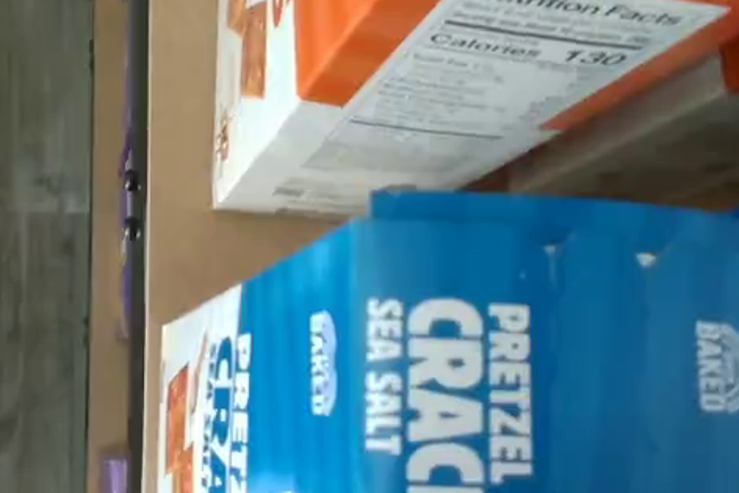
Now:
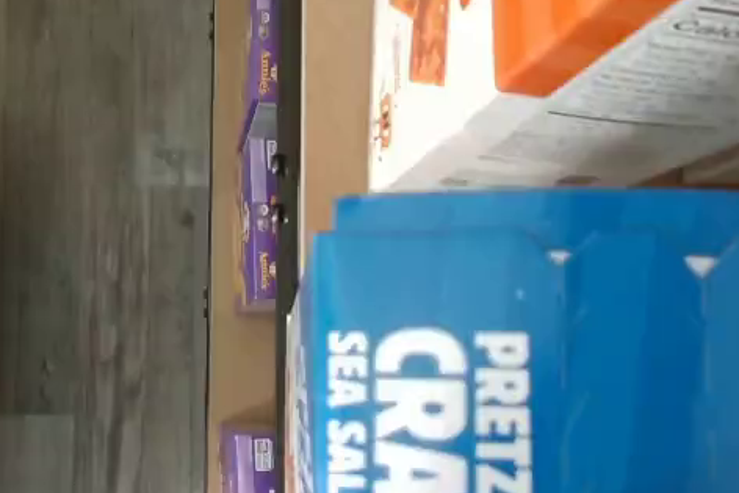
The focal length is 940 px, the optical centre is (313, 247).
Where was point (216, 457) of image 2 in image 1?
[95, 485]
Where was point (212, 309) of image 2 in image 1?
[92, 335]
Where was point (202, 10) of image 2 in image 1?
[82, 38]
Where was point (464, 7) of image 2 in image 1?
[276, 24]
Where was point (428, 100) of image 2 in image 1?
[252, 112]
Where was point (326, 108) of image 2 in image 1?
[172, 124]
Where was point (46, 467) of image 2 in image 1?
out of view
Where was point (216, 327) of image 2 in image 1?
[96, 354]
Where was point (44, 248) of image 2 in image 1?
out of view
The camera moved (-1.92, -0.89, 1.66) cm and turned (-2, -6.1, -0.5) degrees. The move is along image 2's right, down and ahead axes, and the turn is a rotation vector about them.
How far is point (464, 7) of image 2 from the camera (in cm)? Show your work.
Same point in image 1: (276, 24)
Lens distortion: small
Corrected for the turn = (276, 24) rotated by (2, 6.1, 0.5) degrees = (378, -11)
Parallax in x = 378 − 464 = -86 px
Pixels from centre = 378 − 313 = 65 px
Depth = (focal length × move right − pixels from centre × move ahead) ÷ parallax = (940 × (-1.92) − 65 × 1.66) ÷ (-86) = (-1804.8 − 107.9) ÷ (-86) = -1912.7 ÷ (-86) = 22.2 cm
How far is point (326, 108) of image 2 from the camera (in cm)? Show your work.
Same point in image 1: (172, 124)
Lens distortion: small
Corrected for the turn = (172, 124) rotated by (2, 6.1, 0.5) degrees = (274, 91)
Parallax in x = 274 − 326 = -52 px
Pixels from centre = 274 − 313 = -39 px
Depth = (focal length × move right − pixels from centre × move ahead) ÷ parallax = (940 × (-1.92) − (-39) × 1.66) ÷ (-52) = (-1804.8 − (-64.74)) ÷ (-52) = -1740.06 ÷ (-52) = 33.5 cm
